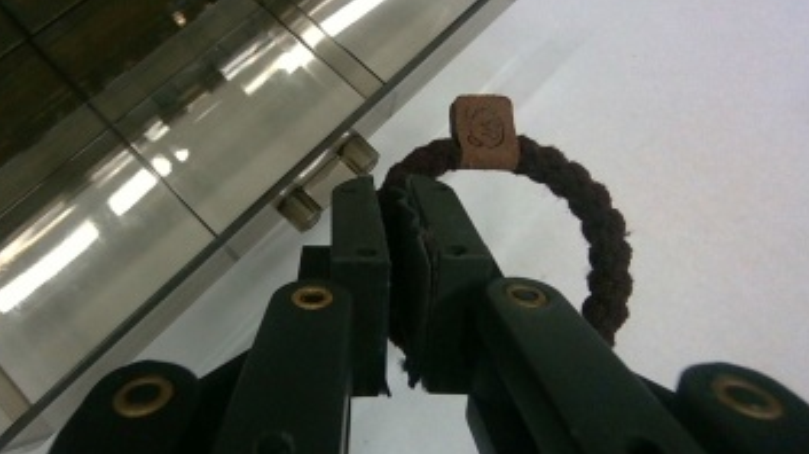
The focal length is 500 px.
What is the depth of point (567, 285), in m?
0.187
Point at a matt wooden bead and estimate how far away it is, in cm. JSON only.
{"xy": [484, 134], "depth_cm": 9.8}
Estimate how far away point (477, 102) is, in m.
0.099
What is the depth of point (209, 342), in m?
0.182
